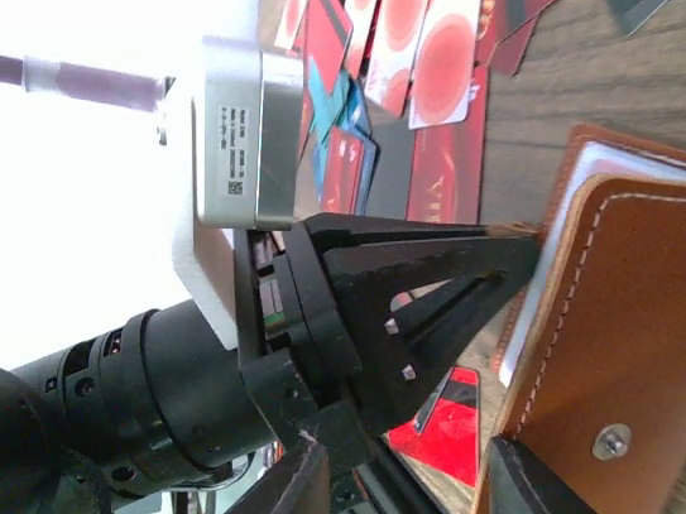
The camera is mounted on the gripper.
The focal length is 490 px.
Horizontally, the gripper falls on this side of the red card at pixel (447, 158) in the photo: left
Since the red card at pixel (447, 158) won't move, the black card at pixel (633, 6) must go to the left in the image to meet it.
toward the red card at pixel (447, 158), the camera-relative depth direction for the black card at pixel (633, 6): farther
